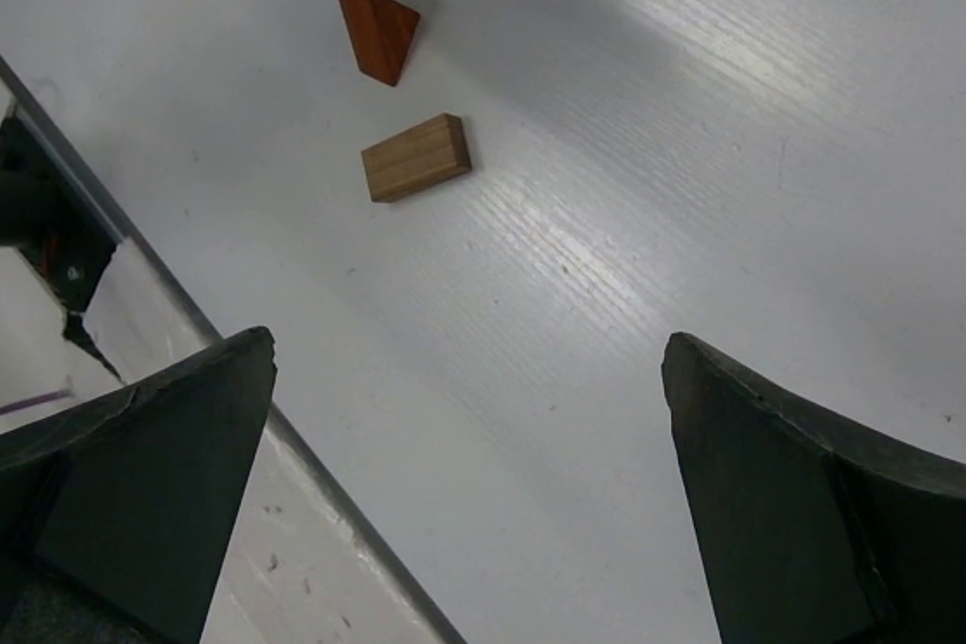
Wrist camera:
Work out how far left or right the brown block seen at x=420, y=158 is from the claw.
a) left: 3.3 centimeters
b) right: 3.3 centimeters
Answer: a
Report the depth value at the brown block seen at x=420, y=158.
a) 23.9 centimeters
b) 52.6 centimeters
c) 35.5 centimeters
Answer: c
